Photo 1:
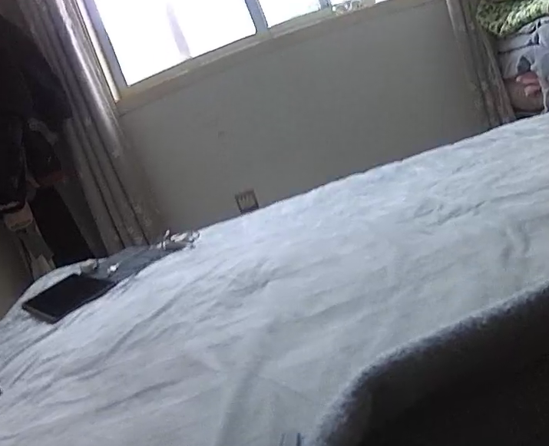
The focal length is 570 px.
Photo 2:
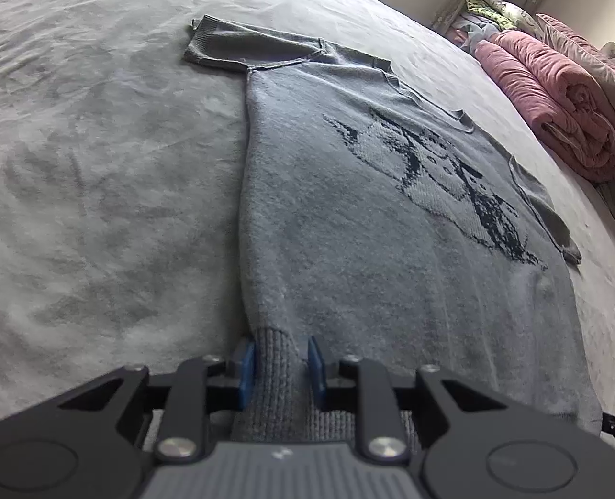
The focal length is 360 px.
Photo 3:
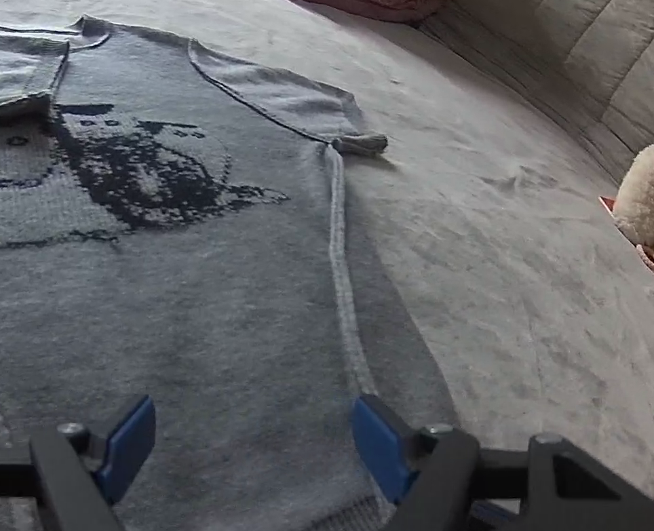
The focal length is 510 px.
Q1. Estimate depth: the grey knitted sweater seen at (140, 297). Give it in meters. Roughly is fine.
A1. 0.2 m

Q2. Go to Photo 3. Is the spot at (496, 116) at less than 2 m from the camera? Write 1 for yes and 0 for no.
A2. 1

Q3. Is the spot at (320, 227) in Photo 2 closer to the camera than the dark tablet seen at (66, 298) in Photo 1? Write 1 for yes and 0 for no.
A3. 1

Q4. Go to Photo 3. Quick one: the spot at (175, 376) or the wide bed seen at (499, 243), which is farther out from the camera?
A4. The wide bed seen at (499, 243)

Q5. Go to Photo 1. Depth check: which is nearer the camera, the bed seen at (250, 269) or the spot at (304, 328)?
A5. The spot at (304, 328)

